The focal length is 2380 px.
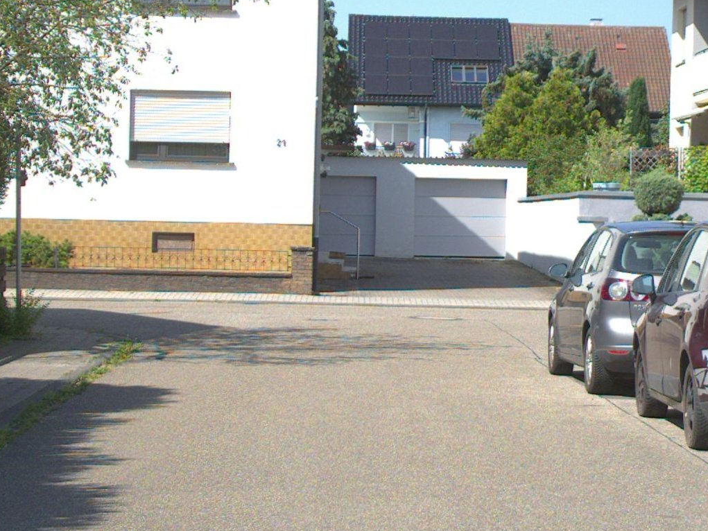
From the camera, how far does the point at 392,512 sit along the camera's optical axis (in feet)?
40.5

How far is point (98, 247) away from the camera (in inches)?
1741

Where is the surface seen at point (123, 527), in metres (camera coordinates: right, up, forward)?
(-1.12, -1.26, 11.58)

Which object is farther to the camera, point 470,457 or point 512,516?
point 470,457

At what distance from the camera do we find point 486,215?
209 ft

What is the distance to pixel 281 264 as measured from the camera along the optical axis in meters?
44.3

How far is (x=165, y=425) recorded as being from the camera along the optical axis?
17.3 metres

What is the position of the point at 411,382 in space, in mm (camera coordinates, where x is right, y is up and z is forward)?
(515, -1047, 21306)

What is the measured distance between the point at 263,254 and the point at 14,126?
1700 cm

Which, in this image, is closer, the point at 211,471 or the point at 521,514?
the point at 521,514

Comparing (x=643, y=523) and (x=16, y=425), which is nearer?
(x=643, y=523)

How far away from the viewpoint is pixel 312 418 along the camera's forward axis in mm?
17904

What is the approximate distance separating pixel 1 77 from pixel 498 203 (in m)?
39.1

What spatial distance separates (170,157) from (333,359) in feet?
64.7

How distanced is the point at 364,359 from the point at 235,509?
12.7m

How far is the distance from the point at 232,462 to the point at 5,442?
6.35 ft

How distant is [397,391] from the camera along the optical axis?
2038 cm

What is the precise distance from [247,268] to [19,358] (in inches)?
722

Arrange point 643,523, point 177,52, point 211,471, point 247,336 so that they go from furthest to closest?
point 177,52 > point 247,336 > point 211,471 > point 643,523

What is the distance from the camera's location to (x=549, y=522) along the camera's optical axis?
471 inches

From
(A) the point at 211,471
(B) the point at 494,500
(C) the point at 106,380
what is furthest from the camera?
(C) the point at 106,380

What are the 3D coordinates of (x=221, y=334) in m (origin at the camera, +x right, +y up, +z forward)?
(-1.61, -0.83, 29.06)

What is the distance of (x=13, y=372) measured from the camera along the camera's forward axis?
22296 mm
